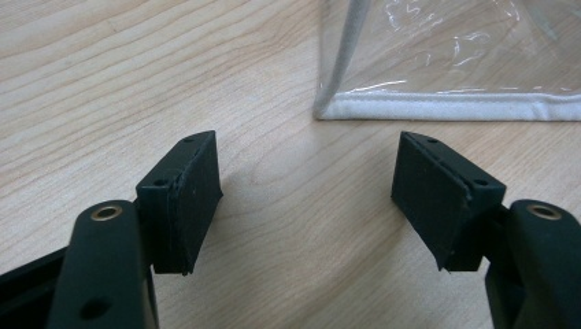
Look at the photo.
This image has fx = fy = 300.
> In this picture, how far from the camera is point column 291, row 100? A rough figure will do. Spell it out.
Twelve centimetres.
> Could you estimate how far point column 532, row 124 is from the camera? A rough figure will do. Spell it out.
Twelve centimetres.
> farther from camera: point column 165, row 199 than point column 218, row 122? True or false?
False.
